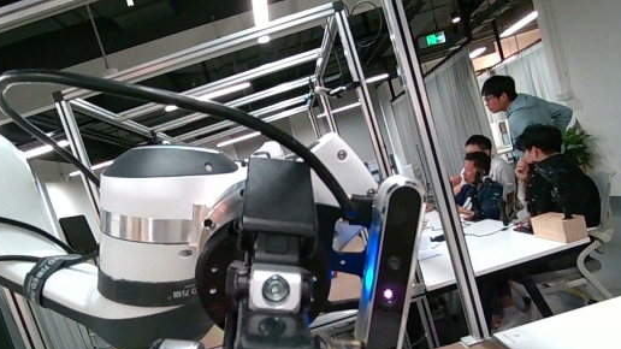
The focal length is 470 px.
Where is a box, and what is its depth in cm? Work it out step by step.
Location: (549, 225)
Edges: (531, 223), (586, 231)
Size in the image = sqrt((586 - 531)**2 + (231 - 223)**2) = 56 px
Actual size ~ 24.9 cm
Distance = focal length * actual size / size in the image = 470 * 24.9 / 56 = 209.0 cm
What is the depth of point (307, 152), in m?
0.201
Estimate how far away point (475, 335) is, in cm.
126.8
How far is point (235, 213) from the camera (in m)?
0.241
